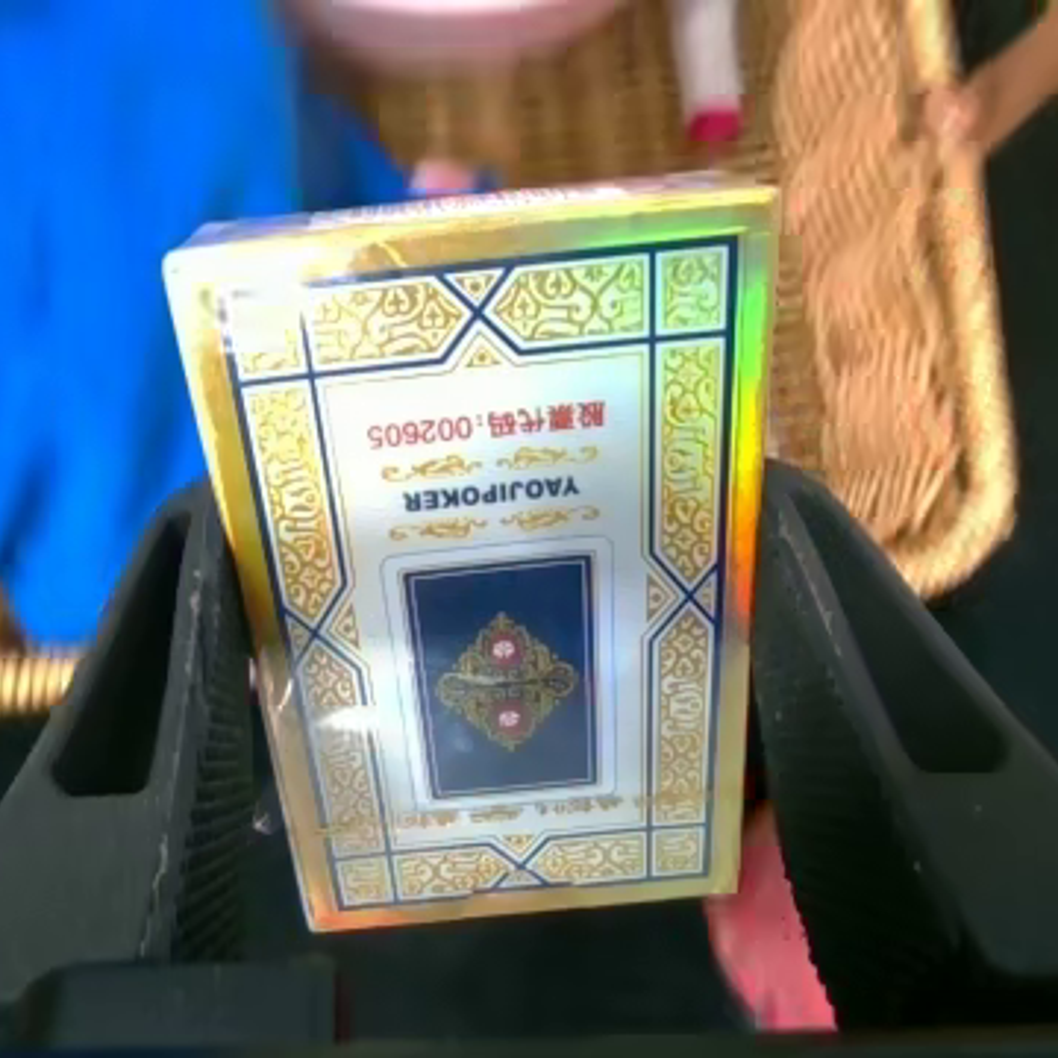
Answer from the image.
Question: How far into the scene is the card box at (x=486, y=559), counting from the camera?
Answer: It's 0.10 meters away.

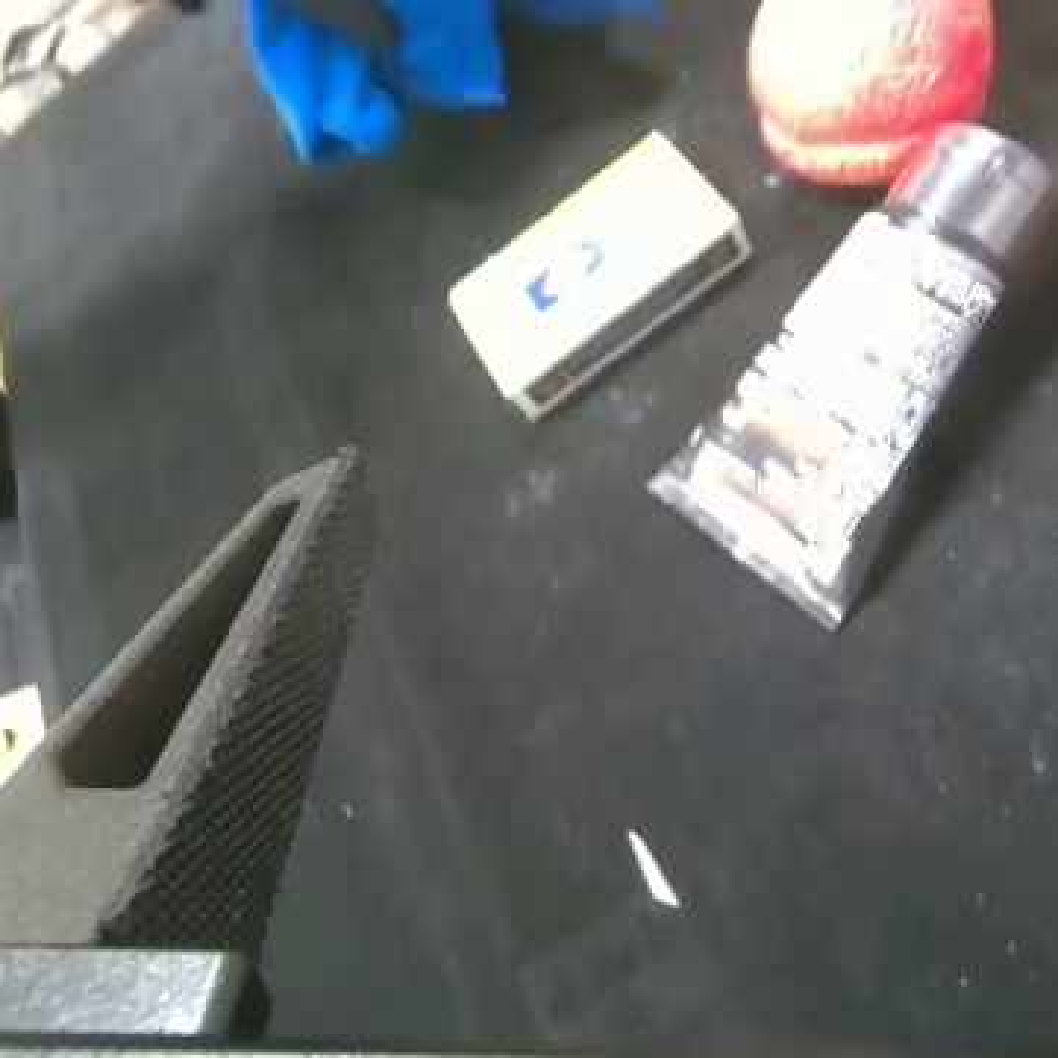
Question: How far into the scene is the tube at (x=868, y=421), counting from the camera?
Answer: It's 0.25 meters away.

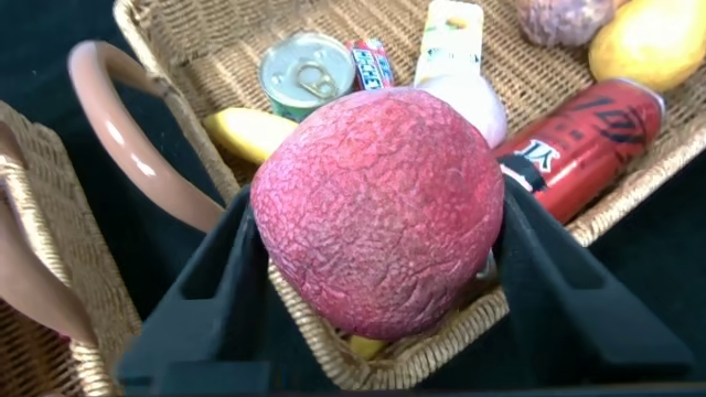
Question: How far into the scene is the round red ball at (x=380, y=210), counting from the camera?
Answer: It's 0.08 meters away.

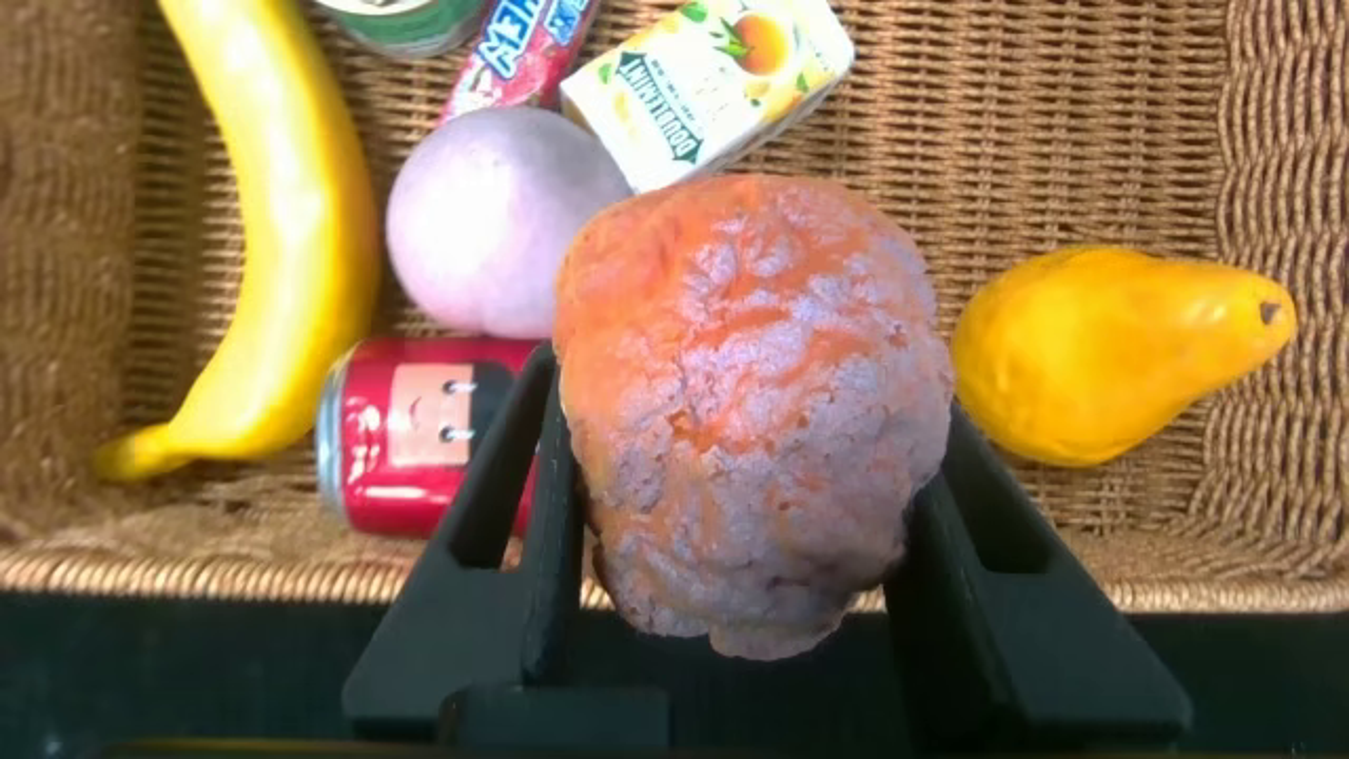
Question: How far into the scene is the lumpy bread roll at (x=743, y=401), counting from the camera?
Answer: It's 0.08 meters away.

